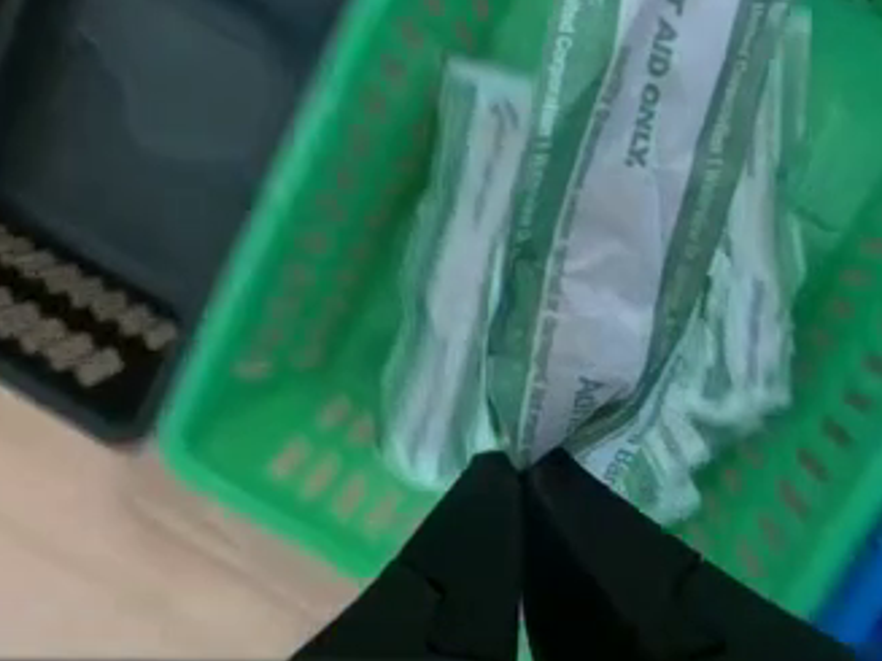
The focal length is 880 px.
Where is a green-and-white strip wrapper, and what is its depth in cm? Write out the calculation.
Position in the image: (438, 433)
Edge pixels: (432, 486), (473, 64)
Apparent size = √((473 - 432)² + (486 - 64)²) = 424 px
Actual size ≈ 8.8 cm
Distance from the camera = focal length × actual size / apparent size = 880 × 8.8 / 424 = 18.3 cm
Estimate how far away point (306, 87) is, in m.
0.199
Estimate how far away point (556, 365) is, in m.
0.104
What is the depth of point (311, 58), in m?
0.198
